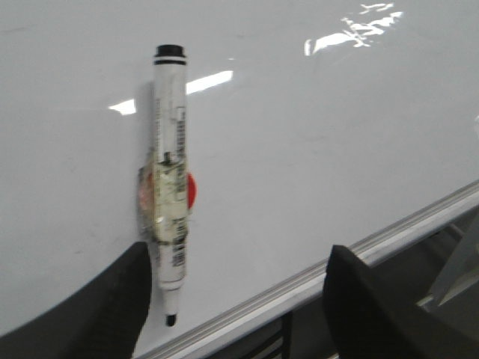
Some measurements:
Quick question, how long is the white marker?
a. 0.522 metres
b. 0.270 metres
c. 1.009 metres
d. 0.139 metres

d

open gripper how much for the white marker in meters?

0.016 metres

